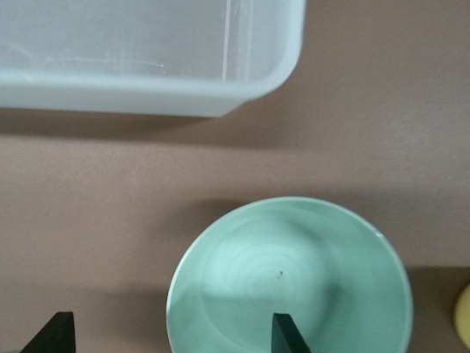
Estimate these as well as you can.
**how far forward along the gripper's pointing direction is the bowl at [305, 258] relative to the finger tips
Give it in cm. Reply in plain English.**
The bowl at [305, 258] is 4.5 cm ahead.

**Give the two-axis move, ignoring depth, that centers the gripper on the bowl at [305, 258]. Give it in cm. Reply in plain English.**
About 7.8 cm right and 2.6 cm up.

